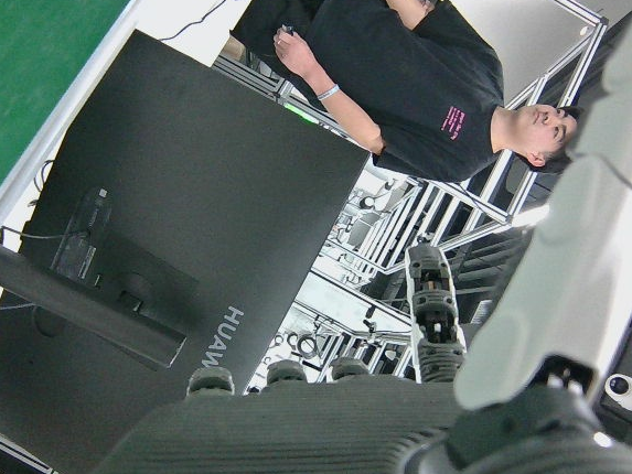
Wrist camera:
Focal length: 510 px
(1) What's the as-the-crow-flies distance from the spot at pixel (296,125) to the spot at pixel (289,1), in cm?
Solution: Approximately 114.9 centimeters
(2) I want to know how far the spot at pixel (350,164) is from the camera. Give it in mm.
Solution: Approximately 528 millimeters
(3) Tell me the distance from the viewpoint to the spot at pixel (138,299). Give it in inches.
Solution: Approximately 22.3 inches
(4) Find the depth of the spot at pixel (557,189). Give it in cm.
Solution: Approximately 8.0 centimeters
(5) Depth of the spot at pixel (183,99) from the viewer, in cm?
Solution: Approximately 53.7 centimeters
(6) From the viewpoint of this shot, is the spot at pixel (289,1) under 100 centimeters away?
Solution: No
